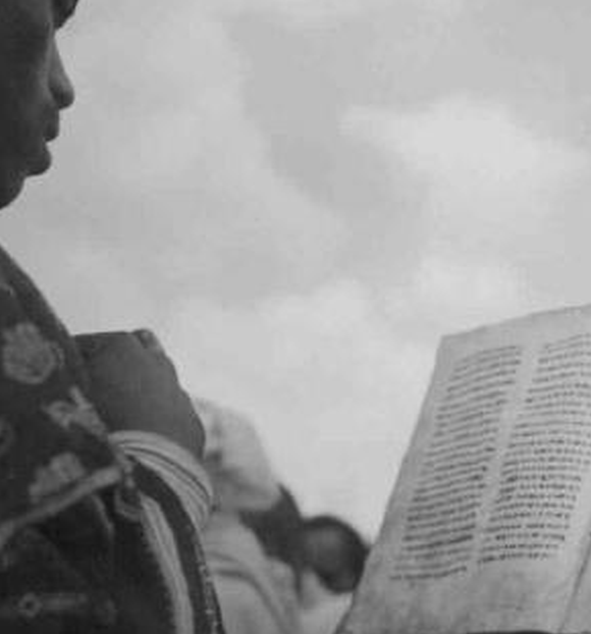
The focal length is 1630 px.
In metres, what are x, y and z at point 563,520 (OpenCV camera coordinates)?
(0.23, 0.18, 1.41)

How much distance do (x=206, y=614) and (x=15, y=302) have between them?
22cm

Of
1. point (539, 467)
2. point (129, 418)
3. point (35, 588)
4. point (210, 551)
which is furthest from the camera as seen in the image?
point (210, 551)

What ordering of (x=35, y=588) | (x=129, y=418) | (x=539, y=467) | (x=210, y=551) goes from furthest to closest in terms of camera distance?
(x=210, y=551) → (x=539, y=467) → (x=129, y=418) → (x=35, y=588)

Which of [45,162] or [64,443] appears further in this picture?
[45,162]

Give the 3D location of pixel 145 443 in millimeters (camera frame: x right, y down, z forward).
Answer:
(-98, 83, 1072)

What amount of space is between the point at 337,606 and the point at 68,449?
196cm

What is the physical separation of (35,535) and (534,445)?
2.21ft

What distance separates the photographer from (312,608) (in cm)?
313

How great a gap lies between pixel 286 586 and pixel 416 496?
4.86 ft

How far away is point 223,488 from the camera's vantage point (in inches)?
117

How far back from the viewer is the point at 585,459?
4.71ft

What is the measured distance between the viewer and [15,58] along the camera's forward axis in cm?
113

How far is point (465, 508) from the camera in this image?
4.86 feet

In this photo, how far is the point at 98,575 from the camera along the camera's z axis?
94cm

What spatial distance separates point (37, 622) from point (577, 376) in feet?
2.42

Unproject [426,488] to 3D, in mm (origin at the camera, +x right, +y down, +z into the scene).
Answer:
(124, 162, 1537)

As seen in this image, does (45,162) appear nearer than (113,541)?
No

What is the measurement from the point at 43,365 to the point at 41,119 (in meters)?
0.26

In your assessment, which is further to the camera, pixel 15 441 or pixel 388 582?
pixel 388 582

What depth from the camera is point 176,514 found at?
1.02 meters

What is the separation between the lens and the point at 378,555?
1.52 meters

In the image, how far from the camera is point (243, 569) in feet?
8.29
